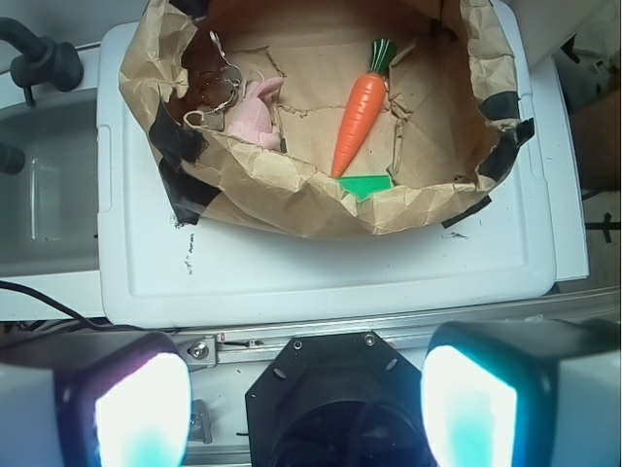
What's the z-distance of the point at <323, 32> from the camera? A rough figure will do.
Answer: Roughly 32 cm
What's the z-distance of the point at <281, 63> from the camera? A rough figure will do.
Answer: Roughly 32 cm
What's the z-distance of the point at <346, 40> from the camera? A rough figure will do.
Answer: Roughly 32 cm
